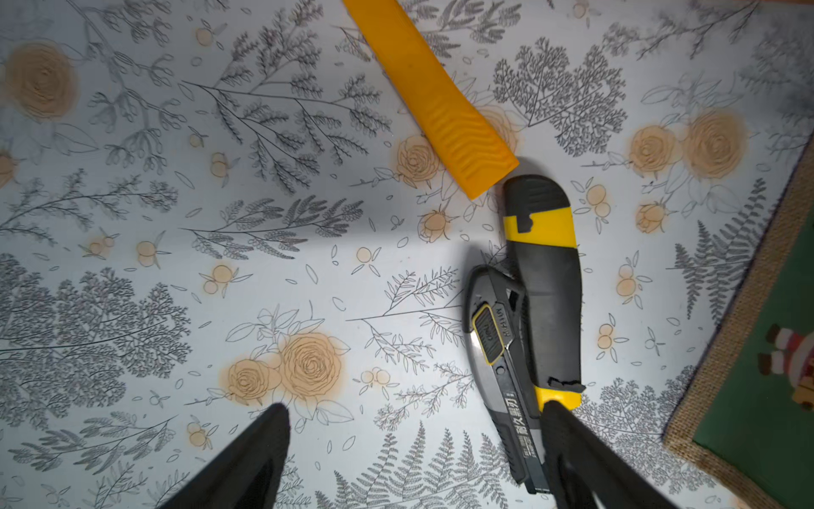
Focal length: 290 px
Which way, up or down in the image, would the grey cutter near column 501, row 366 have to slide to end up at the art knife near column 548, row 286? up
State which way the art knife near column 548, row 286 must move sideways for it to be horizontally centred in the photo. left
Hey, can you tell whether the grey cutter near column 501, row 366 is left or right of the gripper in this picture? right
